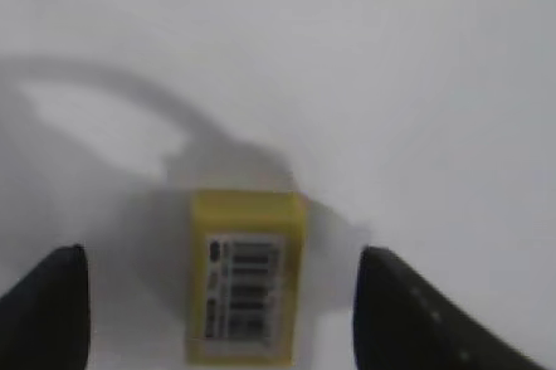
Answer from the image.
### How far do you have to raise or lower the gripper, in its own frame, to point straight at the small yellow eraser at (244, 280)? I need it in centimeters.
Approximately 0.6 cm up.

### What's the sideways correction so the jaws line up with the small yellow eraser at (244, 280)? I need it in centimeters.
Maybe 0.4 cm right.

